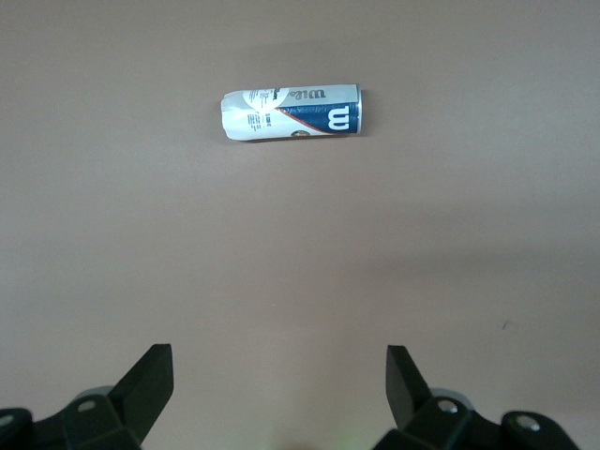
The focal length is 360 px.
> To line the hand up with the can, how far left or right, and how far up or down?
0.030 m left, then 0.200 m up
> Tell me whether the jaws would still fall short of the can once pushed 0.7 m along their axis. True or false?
false
